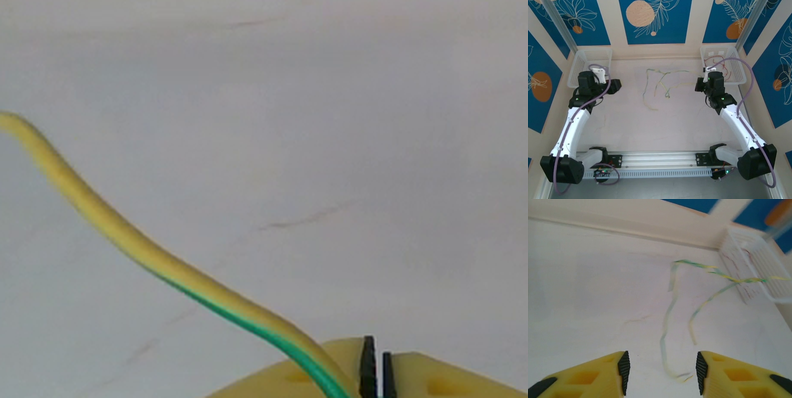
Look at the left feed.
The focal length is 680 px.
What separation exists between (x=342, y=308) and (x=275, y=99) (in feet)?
0.504

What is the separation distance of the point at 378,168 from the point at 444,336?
0.353ft

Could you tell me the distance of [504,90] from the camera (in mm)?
399

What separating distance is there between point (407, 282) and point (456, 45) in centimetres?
16.8

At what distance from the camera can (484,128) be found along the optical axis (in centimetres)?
39.0

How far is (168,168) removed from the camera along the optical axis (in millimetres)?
443

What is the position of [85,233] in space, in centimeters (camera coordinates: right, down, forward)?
(-10.6, 1.9, 43.5)

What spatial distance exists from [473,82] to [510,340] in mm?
165

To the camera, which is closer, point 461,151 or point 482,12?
point 461,151

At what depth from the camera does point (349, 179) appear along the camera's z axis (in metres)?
0.400

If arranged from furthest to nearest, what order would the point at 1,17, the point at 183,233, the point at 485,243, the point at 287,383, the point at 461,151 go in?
1. the point at 1,17
2. the point at 183,233
3. the point at 461,151
4. the point at 485,243
5. the point at 287,383

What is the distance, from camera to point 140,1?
0.535 m

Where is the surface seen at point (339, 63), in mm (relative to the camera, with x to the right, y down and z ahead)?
(50, -91, 448)

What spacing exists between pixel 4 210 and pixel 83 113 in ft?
0.266

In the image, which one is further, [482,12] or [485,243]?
[482,12]

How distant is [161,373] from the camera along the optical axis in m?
0.375

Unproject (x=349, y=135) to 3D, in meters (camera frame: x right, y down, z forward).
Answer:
(0.053, -0.039, 0.416)

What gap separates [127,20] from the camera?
529 mm

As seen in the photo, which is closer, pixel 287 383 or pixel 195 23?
pixel 287 383

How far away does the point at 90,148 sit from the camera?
47.1cm

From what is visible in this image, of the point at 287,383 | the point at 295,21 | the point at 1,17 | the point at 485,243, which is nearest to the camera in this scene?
the point at 287,383

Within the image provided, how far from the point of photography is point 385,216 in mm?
381

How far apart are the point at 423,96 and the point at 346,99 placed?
0.164 feet
